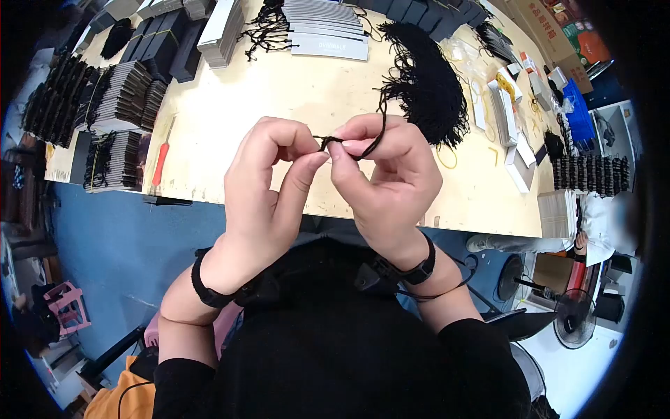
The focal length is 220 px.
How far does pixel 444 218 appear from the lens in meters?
0.312

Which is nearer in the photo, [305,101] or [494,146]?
[305,101]

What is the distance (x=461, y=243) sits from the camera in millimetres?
1150

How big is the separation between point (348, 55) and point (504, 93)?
372 millimetres

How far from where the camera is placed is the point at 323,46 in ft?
0.899

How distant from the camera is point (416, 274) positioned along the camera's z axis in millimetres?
216

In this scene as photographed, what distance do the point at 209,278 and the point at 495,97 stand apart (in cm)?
61.3

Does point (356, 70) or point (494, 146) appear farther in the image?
point (494, 146)

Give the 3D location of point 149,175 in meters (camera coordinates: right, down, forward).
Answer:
(-0.267, -0.051, 0.253)

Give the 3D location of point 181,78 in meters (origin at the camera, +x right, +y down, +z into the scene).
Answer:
(-0.226, -0.210, 0.244)

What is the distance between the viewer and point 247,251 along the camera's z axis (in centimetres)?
15.0

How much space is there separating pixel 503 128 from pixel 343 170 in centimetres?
44.9

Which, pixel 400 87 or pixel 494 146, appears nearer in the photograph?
pixel 400 87

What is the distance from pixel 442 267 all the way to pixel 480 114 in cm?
33.0

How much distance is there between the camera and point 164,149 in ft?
0.837

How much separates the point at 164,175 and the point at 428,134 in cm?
41.9

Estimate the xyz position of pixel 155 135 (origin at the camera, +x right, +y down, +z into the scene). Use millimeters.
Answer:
(-264, -116, 252)

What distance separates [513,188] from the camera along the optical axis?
0.342 metres

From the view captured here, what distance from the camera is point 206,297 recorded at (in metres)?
0.187

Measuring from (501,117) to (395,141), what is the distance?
1.431 feet

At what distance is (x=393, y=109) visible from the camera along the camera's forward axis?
0.969 feet
